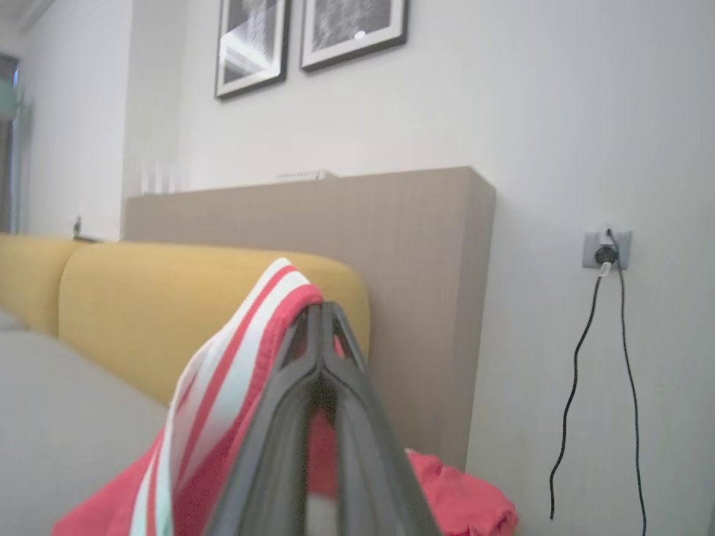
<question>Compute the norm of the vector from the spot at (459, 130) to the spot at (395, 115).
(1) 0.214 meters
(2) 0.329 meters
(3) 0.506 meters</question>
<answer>(1) 0.214 meters</answer>
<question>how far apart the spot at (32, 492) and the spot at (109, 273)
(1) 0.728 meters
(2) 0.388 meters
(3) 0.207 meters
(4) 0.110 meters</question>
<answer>(1) 0.728 meters</answer>
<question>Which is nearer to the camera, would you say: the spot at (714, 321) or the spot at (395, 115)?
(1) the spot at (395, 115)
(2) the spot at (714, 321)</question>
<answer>(2) the spot at (714, 321)</answer>
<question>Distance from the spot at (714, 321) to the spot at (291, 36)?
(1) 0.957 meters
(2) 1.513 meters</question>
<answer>(2) 1.513 meters</answer>
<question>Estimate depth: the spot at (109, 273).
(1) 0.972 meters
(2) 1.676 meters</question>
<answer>(1) 0.972 meters</answer>
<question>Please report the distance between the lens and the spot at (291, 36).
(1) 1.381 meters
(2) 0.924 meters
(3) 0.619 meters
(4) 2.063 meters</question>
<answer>(1) 1.381 meters</answer>
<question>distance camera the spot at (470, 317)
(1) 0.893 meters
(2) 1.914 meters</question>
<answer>(1) 0.893 meters</answer>
